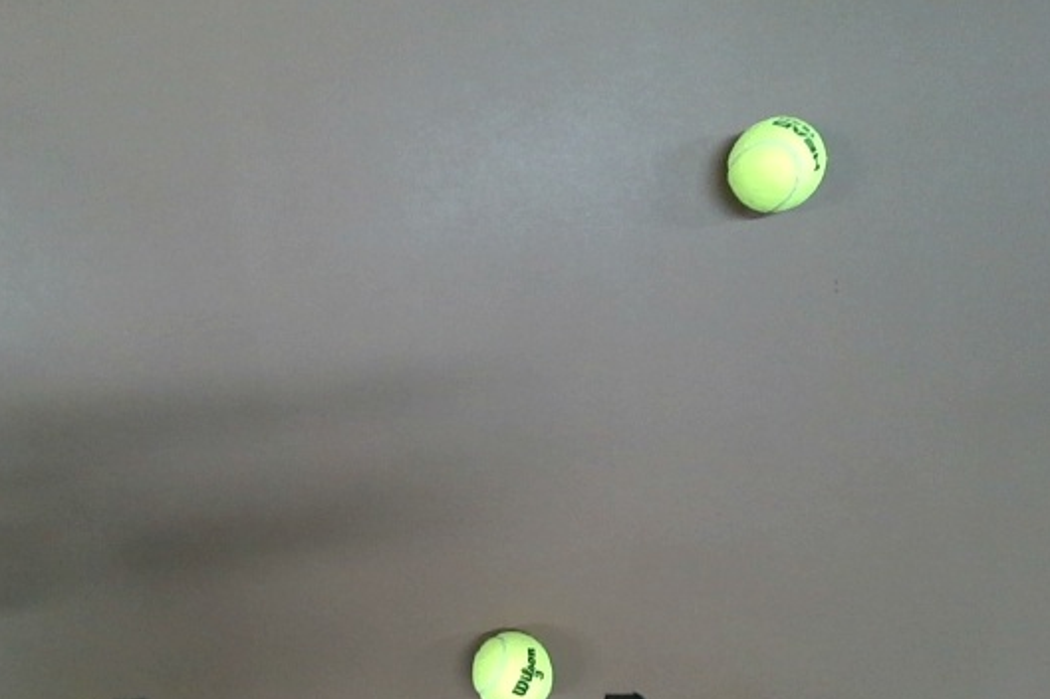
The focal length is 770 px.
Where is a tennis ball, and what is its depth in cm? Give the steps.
Location: (779, 151)
Edge pixels: (756, 124), (797, 206)
Size in pixels = √((797 − 756)² + (206 − 124)²) = 92 px
Real size ≈ 6.6 cm
Depth = focal length × real size / size in pixels = 770 × 6.6 / 92 = 55.2 cm
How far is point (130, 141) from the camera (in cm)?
59.6
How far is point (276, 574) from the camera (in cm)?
67.7
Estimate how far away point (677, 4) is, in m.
0.568
